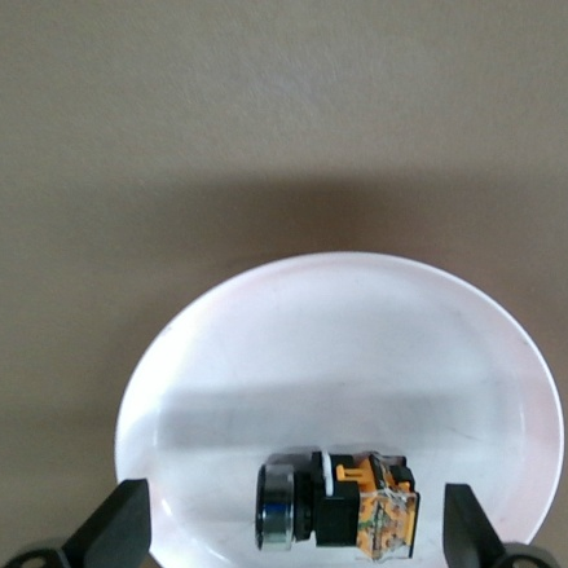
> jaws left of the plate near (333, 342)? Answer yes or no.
Yes
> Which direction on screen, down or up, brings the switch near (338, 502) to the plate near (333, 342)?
Up
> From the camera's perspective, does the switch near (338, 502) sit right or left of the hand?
Right
